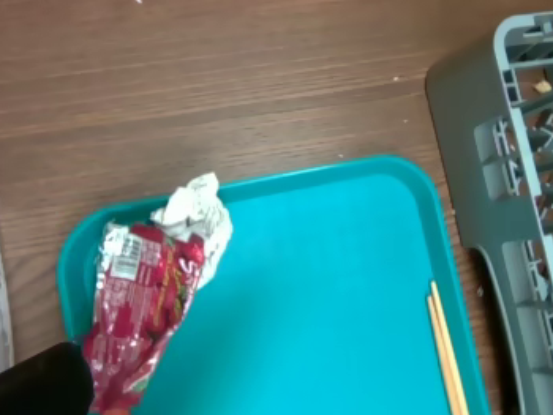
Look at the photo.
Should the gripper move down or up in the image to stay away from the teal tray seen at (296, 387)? up
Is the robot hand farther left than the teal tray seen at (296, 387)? no
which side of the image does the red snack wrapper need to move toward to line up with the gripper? right
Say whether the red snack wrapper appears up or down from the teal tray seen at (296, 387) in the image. up
